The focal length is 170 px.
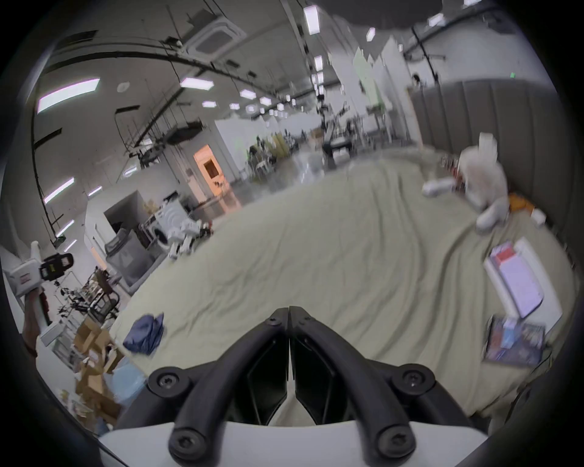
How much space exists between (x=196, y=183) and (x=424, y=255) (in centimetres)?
890.3

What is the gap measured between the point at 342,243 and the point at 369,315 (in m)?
0.22

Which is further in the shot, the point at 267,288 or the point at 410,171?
the point at 410,171

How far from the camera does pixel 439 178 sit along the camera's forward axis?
1.494ft

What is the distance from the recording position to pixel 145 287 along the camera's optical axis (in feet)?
2.82

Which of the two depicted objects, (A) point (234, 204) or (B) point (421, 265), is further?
(A) point (234, 204)

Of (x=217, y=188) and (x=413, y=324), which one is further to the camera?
(x=217, y=188)

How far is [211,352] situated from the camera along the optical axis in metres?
0.31

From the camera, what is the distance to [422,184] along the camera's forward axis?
0.48 metres

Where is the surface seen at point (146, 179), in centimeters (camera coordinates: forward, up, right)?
(568.0, 242.4, -652.2)

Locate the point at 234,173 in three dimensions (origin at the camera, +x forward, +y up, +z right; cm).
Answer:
(717.7, 271.3, -259.5)

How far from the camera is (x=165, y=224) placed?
7.641ft

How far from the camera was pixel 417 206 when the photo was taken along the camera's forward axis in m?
0.42

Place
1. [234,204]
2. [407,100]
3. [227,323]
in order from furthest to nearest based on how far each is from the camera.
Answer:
[234,204]
[407,100]
[227,323]

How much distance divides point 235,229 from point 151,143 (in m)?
8.35

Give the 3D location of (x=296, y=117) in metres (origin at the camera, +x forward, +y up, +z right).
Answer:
(6.397, 5.019, 0.190)

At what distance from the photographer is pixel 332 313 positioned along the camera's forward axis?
297mm

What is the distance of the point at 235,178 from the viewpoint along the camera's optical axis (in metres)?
7.30

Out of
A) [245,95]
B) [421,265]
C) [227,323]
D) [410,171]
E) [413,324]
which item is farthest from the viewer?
[245,95]

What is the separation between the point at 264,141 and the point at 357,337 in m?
8.12

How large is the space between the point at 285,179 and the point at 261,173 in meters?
2.32

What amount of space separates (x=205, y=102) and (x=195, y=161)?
301.3 centimetres

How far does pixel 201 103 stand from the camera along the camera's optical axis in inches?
233.51
